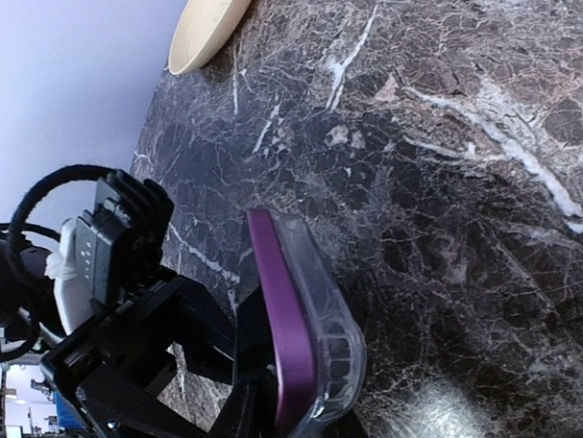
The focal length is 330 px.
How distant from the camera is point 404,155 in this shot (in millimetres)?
136

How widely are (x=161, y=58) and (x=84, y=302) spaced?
0.552 meters

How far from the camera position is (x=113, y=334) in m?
0.136

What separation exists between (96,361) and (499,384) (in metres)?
0.172

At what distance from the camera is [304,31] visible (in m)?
0.206

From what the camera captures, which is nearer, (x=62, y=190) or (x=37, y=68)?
(x=37, y=68)

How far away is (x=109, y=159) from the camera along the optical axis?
0.572 meters

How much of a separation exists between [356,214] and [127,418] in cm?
13.6

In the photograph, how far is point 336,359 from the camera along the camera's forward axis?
0.226ft

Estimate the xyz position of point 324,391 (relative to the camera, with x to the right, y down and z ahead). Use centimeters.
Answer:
(0.7, 3.8, 6.5)

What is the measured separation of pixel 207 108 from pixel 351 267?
239 mm

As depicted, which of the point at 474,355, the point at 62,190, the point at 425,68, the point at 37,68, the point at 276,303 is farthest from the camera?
the point at 62,190

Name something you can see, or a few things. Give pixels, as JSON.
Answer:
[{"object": "clear case", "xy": [331, 323]}]

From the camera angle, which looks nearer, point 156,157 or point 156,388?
point 156,388

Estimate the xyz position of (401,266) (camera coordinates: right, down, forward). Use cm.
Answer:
(4.5, 1.9, 12.9)

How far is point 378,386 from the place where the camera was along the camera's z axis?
0.411ft

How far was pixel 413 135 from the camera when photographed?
133 millimetres

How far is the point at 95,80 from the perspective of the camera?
1.634 ft
